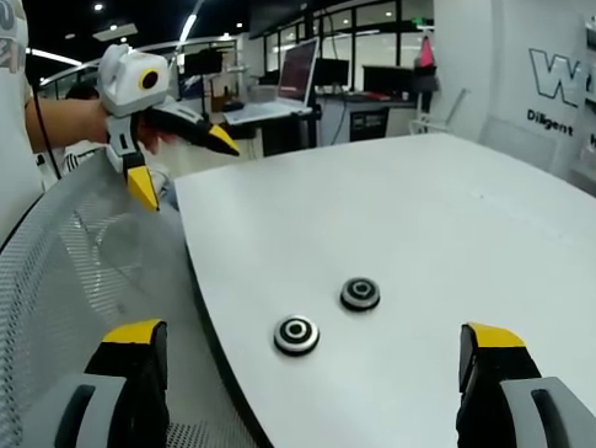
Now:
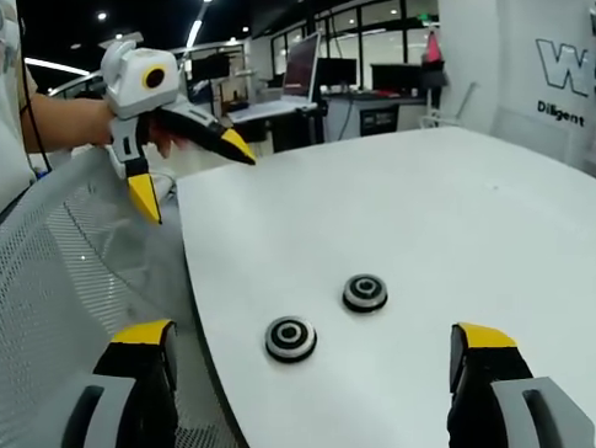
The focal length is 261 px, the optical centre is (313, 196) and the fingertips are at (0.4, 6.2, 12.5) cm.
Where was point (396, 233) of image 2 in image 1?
[387, 239]
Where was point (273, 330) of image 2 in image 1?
[281, 327]
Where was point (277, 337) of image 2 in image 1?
[285, 333]
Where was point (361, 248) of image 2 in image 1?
[356, 252]
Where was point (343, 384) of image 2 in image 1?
[344, 375]
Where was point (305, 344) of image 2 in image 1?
[310, 339]
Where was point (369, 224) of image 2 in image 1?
[362, 230]
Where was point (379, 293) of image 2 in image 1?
[373, 295]
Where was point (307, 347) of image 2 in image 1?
[311, 342]
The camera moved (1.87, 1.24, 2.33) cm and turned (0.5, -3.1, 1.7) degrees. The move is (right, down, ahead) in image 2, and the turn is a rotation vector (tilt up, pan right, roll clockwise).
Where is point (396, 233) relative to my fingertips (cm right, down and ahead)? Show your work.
Same point in image 1: (387, 239)
Lens distortion: small
Without the rotation = (387, 239) rotated by (-0.5, 3.1, -1.7) degrees = (404, 240)
Shift in x = 404 − 396 = 8 px, too small to triangulate
Depth by eye ≈ 34.6 cm
Right of the camera ≈ 11.4 cm
Down from the camera ≈ 5.1 cm
From the fingertips = (right, down, depth) − fingertips = (11.4, 5.1, 34.6) − (0.4, 6.2, 12.5) = (11.0, -1.1, 22.1) cm
Between the fingers? no
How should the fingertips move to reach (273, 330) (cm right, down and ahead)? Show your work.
Same point in image 1: (281, 327)
Lens distortion: large, but it has little effect on this depth
Without the rotation = (281, 327) rotated by (-0.5, 3.1, -1.7) degrees = (299, 330)
Shift in x = 299 − 273 = 26 px
Pixels from centre = 299 − 313 = -14 px
Depth = (focal length × move right − pixels from centre × move ahead) / shift = (261 × 1.87 − (-14) × 2.33) / 26 = (488.07 − (-32.62)) / 26 = 520.69 / 26 = 20.0 cm
Right of the camera ≈ -3.4 cm
Down from the camera ≈ 11.4 cm
From the fingertips = (right, down, depth) − fingertips = (-3.4, 11.4, 20.0) − (0.4, 6.2, 12.5) = (-3.8, 5.2, 7.5) cm
Between the fingers? no
